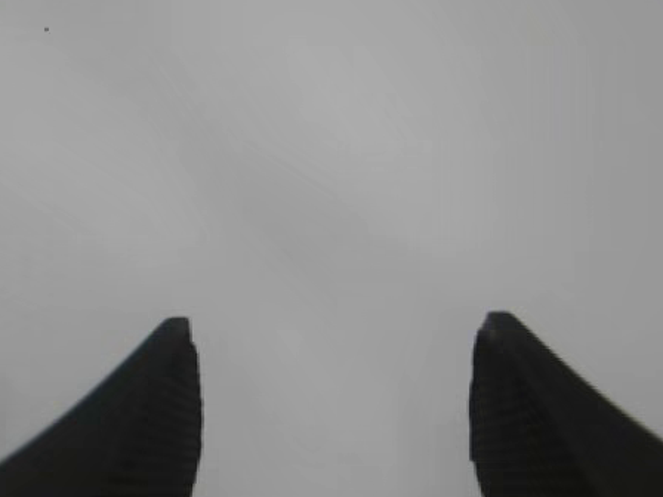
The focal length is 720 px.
<question>depth check: the spot at (551, 306) beyond the spot at (153, 352)? Format: JSON</question>
<answer>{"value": true}</answer>
<question>Estimate how far the spot at (207, 62) lies from the spot at (77, 247) in the physical scene. Measure in centimeters. Format: JSON</question>
<answer>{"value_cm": 10.3}</answer>
<question>Range to the spot at (77, 247)? Measure in centimeters. Format: JSON</question>
<answer>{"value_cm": 32.9}</answer>
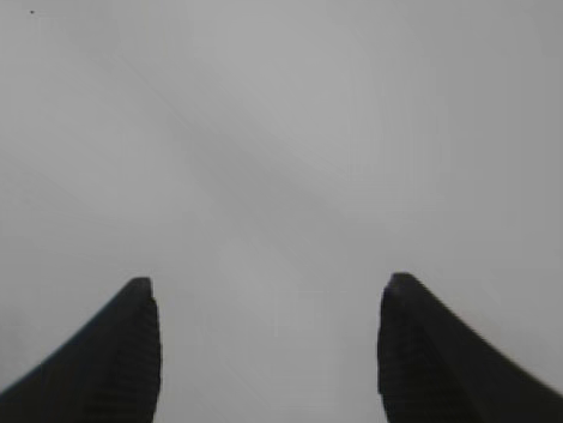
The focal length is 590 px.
<question>depth check: the spot at (241, 337) beyond the spot at (152, 378)? Format: JSON</question>
<answer>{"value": true}</answer>
<question>Estimate how far the spot at (215, 156) lies from the spot at (144, 270) in the physical scene. Measure in centimeters. Format: JSON</question>
<answer>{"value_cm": 7.4}</answer>
<question>Range to the spot at (58, 65)? Measure in centimeters. Format: JSON</question>
<answer>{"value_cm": 31.6}</answer>
